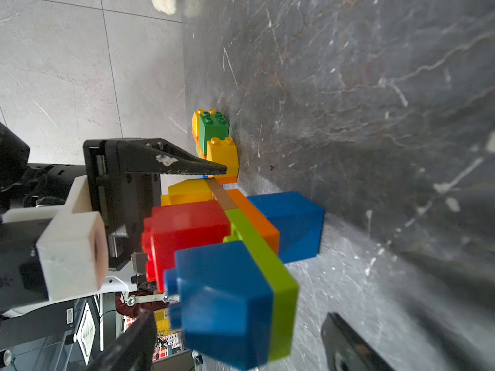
Lateral shift needed to align the end effector with the blue brick @ (296, 216) in millimeters? -> 31 mm to the right.
From this vantage point, how far off is the blue brick @ (296, 216) in millimeters? -> Approx. 129 mm.
Give the vertical distance between the gripper's pointing direction and the blue brick @ (296, 216) in the hand-mounted camera view. (Unit: millimeters) -> 21 mm up.
